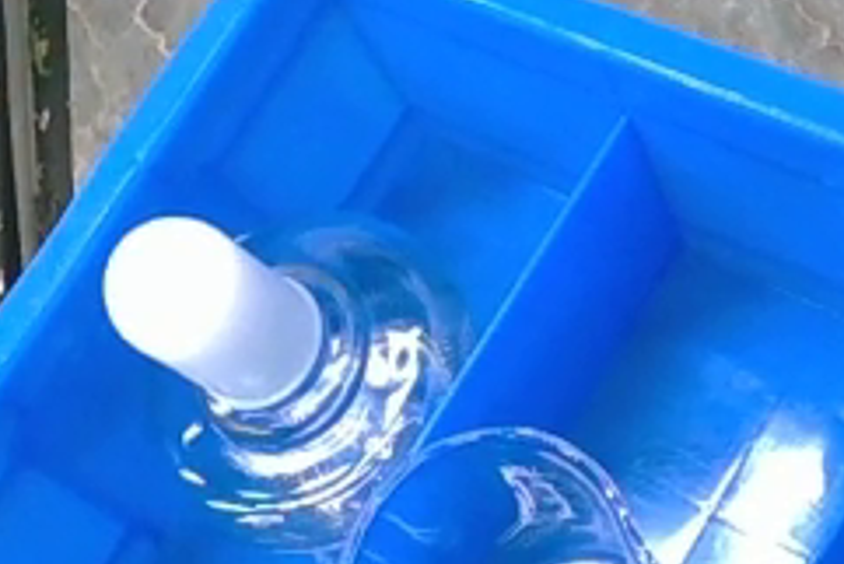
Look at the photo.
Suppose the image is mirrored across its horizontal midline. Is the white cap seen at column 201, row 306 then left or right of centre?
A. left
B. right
A
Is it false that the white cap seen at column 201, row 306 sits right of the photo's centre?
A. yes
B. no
A
